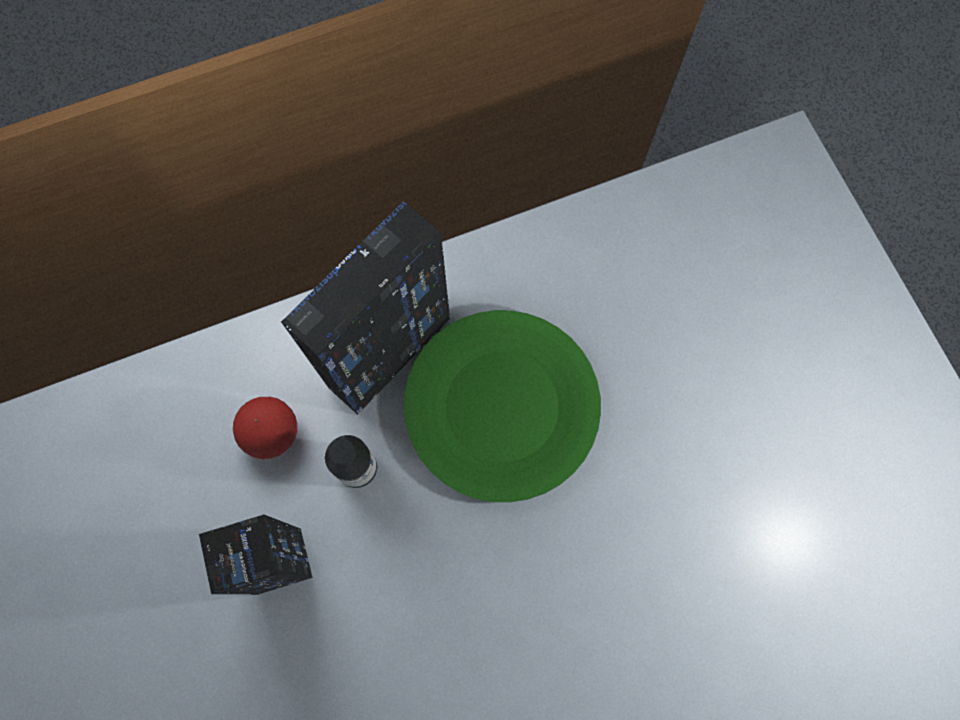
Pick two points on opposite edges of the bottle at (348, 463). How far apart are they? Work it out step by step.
Actual span ≈ 5.1 cm
Edge pixels: (336, 476), (366, 446)
Span in pixels = √((366 − 336)² + (476 − 446)²) = 42 px
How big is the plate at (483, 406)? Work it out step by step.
Actual span ≈ 26.7 cm
Edge pixels: (404, 406), (600, 406)
Span in pixels = 600 − 404 = 196 px
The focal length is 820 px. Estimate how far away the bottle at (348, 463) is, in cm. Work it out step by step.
Distance = focal length × actual span / span in pixels = 820 × 5.1 / 42 = 99.6 cm
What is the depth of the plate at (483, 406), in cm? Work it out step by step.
Distance = focal length × actual span / span in pixels = 820 × 26.7 / 196 = 111.7 cm
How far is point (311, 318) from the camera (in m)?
0.87
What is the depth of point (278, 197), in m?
1.50
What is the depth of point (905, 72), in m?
2.29
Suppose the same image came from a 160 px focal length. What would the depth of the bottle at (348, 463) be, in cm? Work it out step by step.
Distance = focal length × actual span / span in pixels = 160 × 5.1 / 42 = 19.4 cm
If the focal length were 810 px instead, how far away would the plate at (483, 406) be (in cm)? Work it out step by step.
Distance = focal length × actual span / span in pixels = 810 × 26.7 / 196 = 110.3 cm
